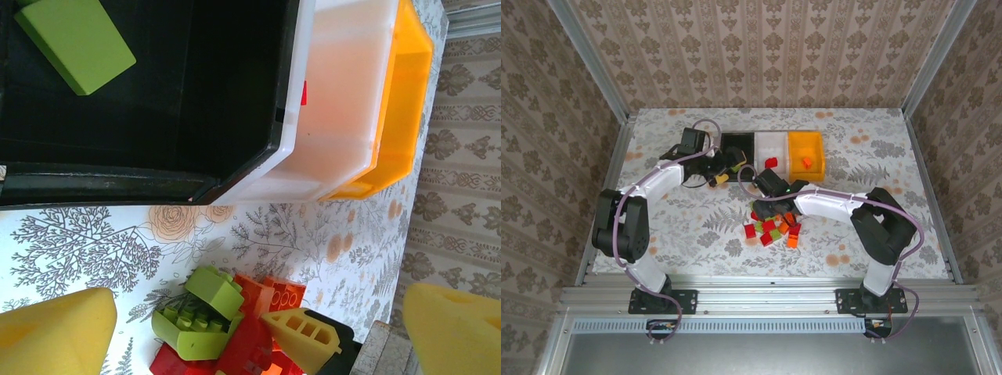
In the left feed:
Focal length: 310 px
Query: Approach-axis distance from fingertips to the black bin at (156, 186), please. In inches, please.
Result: around 2.6 in
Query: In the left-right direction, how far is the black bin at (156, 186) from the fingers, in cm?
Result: left 5.0 cm
